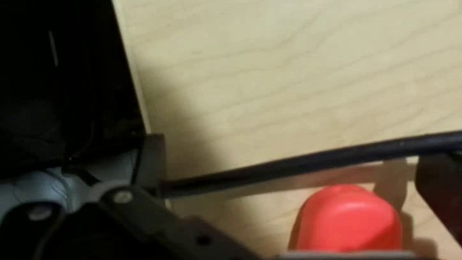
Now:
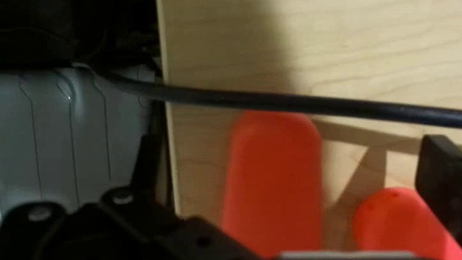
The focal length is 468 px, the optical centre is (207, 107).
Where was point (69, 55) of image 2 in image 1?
[59, 155]
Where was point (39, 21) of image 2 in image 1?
[24, 127]
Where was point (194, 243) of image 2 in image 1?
on the gripper
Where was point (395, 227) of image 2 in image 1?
out of view
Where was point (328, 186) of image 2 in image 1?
out of view
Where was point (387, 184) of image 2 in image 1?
out of view
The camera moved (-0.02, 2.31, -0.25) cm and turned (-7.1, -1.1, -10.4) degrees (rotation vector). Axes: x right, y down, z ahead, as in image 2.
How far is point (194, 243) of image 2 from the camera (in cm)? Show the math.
Match in image 1: it moves with the camera, so can't triangulate
Estimated depth ≈ 9.1 cm
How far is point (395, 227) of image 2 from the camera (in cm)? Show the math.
Match in image 1: out of view, so can't triangulate
Estimated depth ≈ 17.7 cm
